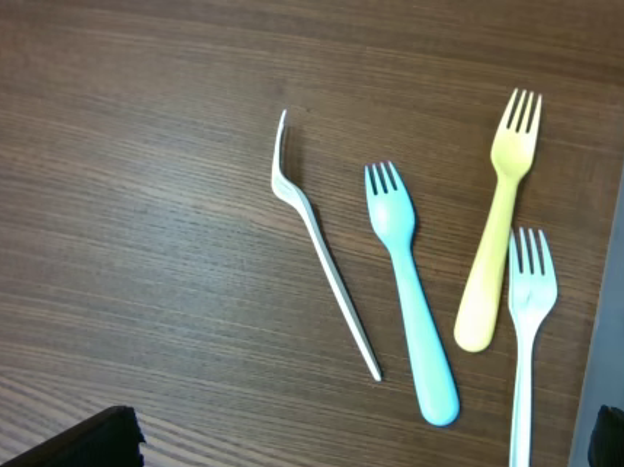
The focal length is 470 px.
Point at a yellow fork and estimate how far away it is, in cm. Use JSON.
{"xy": [517, 133], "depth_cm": 28.7}
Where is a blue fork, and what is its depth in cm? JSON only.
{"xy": [387, 195], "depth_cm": 27.6}
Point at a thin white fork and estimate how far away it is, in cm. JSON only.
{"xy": [533, 281], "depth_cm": 26.5}
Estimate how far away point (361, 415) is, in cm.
26.7
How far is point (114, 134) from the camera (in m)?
0.30
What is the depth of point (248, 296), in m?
0.28
